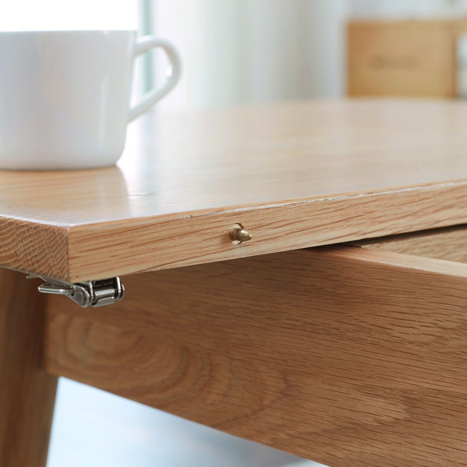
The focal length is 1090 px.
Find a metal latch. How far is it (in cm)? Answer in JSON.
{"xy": [85, 290], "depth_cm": 47.9}
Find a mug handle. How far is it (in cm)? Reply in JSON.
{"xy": [170, 82], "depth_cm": 68.3}
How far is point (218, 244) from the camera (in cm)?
48.9
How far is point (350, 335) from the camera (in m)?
0.55
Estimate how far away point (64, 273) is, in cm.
45.5
